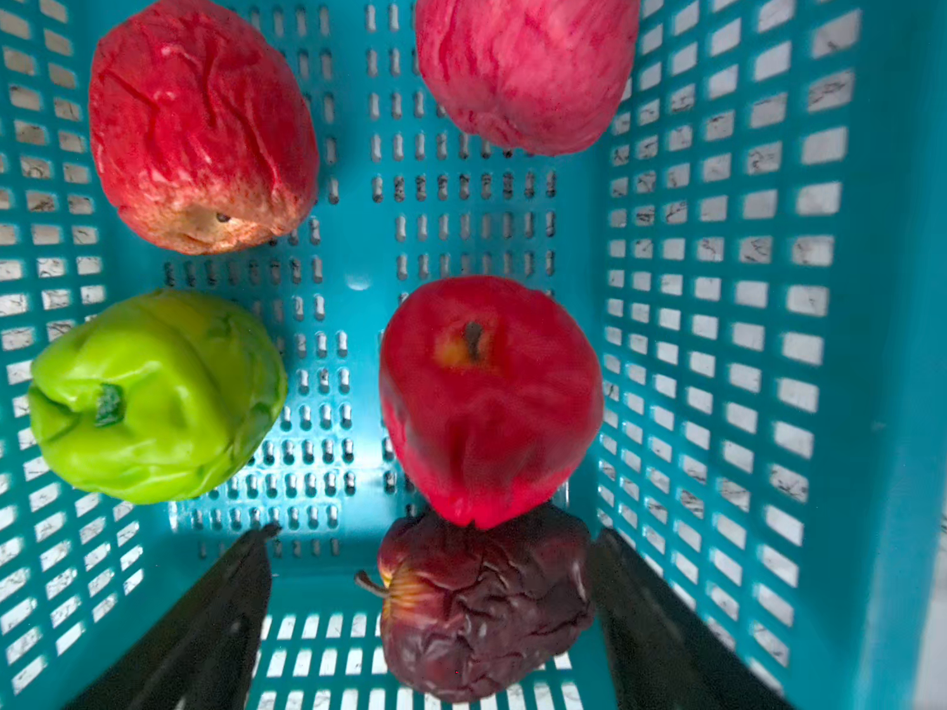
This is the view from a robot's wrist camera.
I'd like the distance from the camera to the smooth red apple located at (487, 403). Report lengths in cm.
11.6 centimeters
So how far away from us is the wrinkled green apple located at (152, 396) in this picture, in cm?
12.9 centimeters
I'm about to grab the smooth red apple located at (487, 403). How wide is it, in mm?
65 millimeters
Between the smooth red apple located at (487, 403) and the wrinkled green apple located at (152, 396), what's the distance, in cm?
10.1 centimeters
